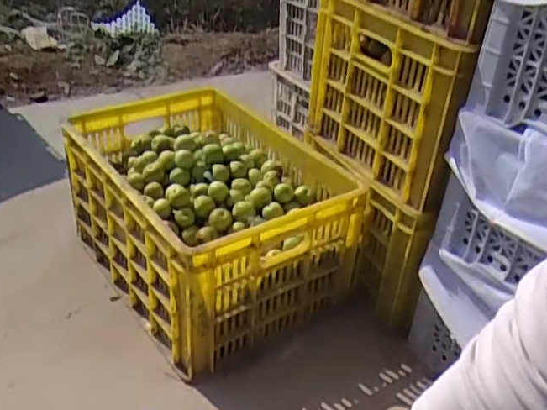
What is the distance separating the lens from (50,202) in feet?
4.598

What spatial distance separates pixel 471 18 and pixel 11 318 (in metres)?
0.922

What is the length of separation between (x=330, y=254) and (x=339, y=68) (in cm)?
34.0

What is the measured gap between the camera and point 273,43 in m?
2.524

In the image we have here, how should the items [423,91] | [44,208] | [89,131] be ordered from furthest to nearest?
[44,208] > [89,131] > [423,91]

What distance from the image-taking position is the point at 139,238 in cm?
102.4

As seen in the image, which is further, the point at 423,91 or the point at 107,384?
the point at 107,384

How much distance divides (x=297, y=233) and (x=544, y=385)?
0.711 meters

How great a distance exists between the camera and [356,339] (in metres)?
1.117

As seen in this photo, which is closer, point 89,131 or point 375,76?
point 375,76

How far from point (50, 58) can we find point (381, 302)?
165.8 cm

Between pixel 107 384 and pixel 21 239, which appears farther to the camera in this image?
pixel 21 239

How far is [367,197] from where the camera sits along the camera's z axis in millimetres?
1069

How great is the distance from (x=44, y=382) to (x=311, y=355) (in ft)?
1.490

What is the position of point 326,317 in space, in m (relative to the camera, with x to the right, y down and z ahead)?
(0.100, 0.212, 1.148)

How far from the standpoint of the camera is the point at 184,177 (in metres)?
1.160

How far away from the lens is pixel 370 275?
3.820 ft

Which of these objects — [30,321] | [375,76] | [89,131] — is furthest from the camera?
[89,131]

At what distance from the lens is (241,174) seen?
1.182 m

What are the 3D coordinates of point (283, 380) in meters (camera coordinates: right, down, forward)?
(0.017, 0.299, 1.035)

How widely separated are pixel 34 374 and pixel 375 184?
662 mm

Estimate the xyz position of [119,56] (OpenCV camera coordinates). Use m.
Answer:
(-0.594, -0.573, 2.335)

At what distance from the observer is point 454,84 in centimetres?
85.2
